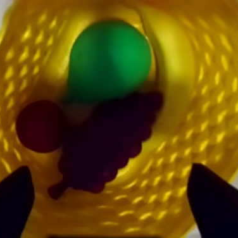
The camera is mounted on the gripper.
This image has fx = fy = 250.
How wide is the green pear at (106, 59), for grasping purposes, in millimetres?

Roughly 65 mm.

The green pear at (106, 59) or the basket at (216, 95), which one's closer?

The green pear.

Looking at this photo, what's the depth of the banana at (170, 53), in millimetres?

Roughly 211 mm.

